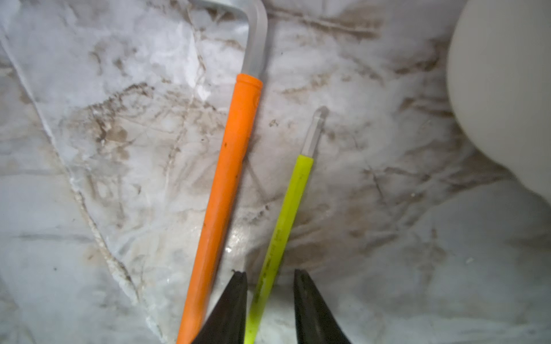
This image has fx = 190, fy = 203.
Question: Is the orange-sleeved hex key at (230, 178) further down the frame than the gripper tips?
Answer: no

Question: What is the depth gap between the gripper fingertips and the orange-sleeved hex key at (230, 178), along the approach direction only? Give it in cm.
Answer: 1.3 centimeters

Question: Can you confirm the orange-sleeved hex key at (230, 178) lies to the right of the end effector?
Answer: no

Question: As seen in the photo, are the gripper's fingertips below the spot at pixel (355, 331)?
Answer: no

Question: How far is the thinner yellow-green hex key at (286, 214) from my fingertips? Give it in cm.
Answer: 3.3 centimeters

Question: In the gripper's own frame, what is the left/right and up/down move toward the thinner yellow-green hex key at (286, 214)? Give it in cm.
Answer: right 0.6 centimeters, then up 3.1 centimeters

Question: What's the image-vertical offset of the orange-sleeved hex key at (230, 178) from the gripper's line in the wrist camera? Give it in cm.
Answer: up 4.6 centimeters

